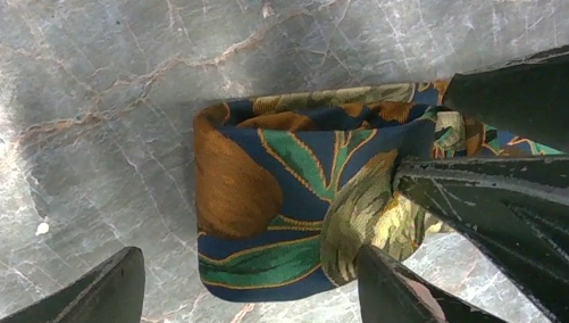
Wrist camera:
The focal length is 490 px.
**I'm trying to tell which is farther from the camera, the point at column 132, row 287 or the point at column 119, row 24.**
point at column 119, row 24

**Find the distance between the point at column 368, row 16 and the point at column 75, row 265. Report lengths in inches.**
5.4

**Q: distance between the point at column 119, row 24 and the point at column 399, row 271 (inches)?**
4.4

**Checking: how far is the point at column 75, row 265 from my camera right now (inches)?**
6.5

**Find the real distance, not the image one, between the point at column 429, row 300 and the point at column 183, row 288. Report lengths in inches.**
4.3

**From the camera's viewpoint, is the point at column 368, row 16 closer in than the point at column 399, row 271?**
no

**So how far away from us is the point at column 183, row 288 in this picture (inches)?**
7.1

